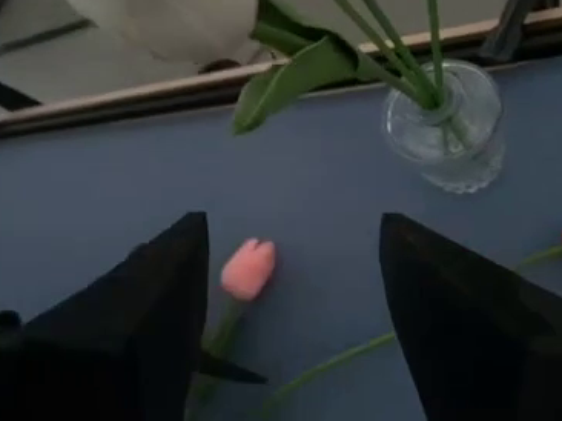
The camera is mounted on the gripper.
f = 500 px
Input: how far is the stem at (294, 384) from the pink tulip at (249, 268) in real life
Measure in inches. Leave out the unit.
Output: 3.4
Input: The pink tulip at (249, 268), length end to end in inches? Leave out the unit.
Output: 1.9
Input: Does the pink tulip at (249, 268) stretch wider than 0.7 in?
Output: yes
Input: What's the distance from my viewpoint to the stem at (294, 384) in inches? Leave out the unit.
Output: 14.0
